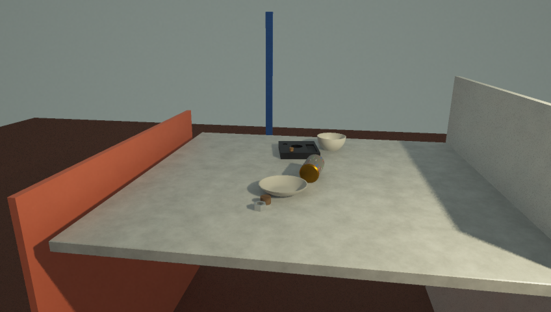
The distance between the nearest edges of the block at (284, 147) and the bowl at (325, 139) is 0.5 inches.
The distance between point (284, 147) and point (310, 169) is 13.7 inches.
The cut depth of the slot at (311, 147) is 0.2 inches.
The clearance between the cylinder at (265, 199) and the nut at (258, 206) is 0.5 inches.
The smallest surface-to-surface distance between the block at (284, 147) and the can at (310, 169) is 5.6 inches.
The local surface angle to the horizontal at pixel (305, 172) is 90°.
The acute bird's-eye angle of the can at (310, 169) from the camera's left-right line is 74°.
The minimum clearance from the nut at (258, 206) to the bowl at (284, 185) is 2.0 inches.
